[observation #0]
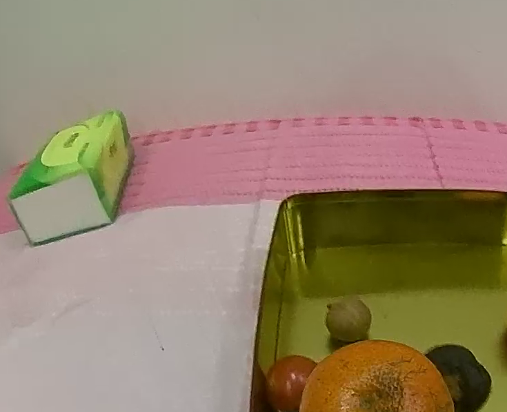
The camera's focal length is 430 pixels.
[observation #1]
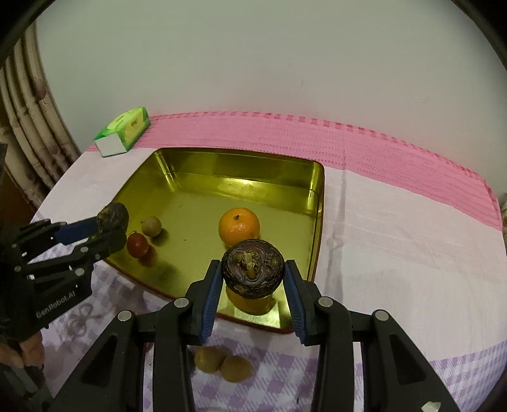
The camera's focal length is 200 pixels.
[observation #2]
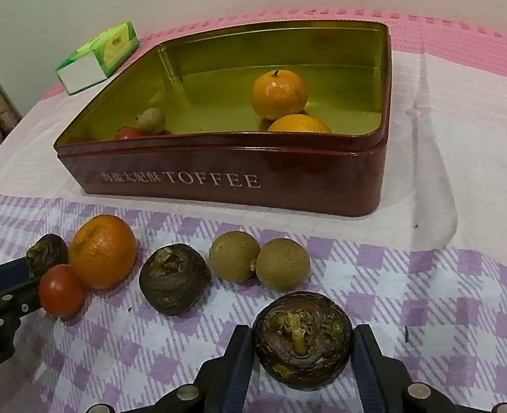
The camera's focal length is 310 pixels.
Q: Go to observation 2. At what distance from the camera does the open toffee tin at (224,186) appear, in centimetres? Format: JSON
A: {"answer_cm": 16.9}
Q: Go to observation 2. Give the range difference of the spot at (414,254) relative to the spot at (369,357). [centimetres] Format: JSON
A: {"answer_cm": 4.7}
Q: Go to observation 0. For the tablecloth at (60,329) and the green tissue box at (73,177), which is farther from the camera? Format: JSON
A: {"answer": "green tissue box"}
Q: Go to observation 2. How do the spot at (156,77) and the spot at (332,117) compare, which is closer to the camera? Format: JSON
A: {"answer": "spot at (332,117)"}
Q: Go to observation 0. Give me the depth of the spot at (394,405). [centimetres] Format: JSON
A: {"answer_cm": 8.6}
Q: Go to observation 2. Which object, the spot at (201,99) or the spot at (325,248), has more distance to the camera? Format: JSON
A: {"answer": "spot at (201,99)"}
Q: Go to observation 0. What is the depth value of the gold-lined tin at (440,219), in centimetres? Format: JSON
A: {"answer_cm": 26.8}
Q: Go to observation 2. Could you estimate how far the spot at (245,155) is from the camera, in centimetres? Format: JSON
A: {"answer_cm": 14.5}
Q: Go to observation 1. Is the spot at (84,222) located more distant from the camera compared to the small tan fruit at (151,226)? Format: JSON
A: {"answer": false}
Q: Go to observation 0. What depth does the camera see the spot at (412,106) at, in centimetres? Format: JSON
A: {"answer_cm": 44.4}
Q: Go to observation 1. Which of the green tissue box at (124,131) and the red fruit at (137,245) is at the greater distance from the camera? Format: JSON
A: {"answer": "green tissue box"}
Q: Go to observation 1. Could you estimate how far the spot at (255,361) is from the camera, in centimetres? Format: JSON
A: {"answer_cm": 13.3}
